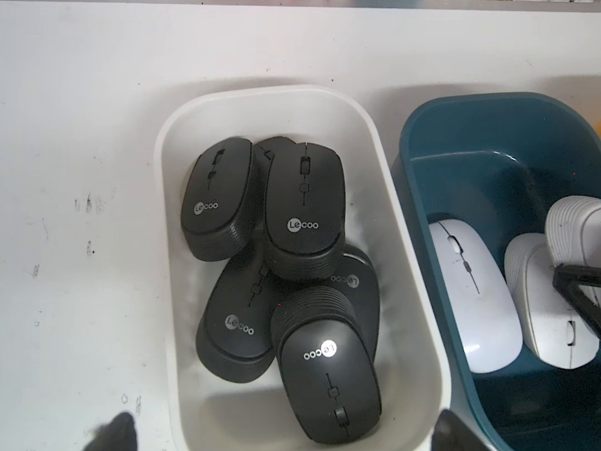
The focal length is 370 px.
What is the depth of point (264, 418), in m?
0.259
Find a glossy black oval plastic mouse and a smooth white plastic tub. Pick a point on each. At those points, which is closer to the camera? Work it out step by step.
Glossy black oval plastic mouse: at (225, 185), depth ~ 27.6 cm
Smooth white plastic tub: at (243, 446), depth ~ 25.1 cm
Compare the depths: 25.1 < 27.6
Closer: smooth white plastic tub
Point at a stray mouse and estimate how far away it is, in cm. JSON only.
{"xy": [477, 290], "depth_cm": 27.8}
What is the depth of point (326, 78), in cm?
37.6
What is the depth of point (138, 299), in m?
0.284
